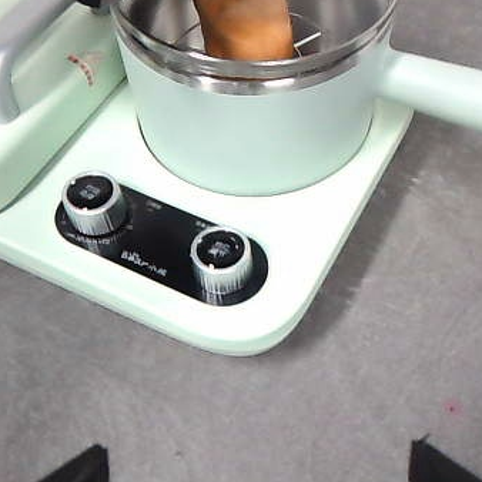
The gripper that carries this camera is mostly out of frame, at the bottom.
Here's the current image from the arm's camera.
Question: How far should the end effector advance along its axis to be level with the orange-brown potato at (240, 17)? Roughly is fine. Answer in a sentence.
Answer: In the gripper's forward direction, the gap from the tips to the orange-brown potato at (240, 17) measures 27 centimeters.

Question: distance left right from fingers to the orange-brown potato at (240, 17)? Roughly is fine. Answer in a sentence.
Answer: For the fingers to line up with the orange-brown potato at (240, 17), the hand should shift 1 centimeter to the left.

